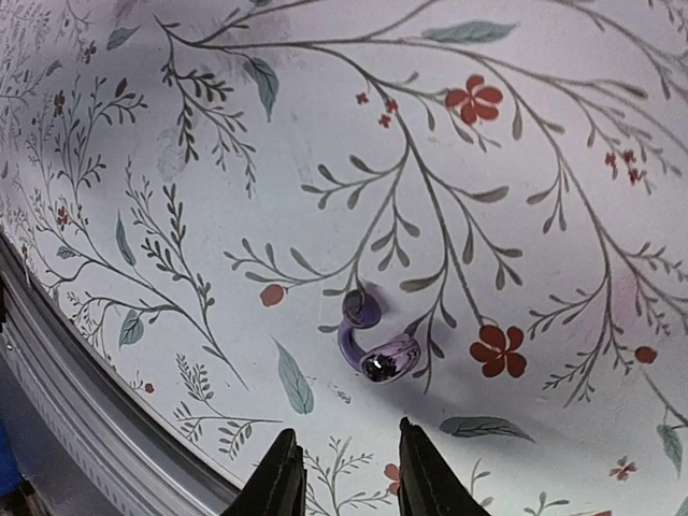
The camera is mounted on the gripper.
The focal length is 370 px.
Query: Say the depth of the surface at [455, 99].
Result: roughly 95 millimetres
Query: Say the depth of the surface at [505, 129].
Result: roughly 91 millimetres
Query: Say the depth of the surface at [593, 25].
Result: roughly 75 millimetres
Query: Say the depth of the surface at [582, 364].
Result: roughly 91 millimetres
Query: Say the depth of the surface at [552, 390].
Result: roughly 95 millimetres
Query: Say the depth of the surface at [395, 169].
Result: roughly 105 millimetres
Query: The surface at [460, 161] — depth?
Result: roughly 97 millimetres
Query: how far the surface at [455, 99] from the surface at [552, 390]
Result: roughly 92 millimetres
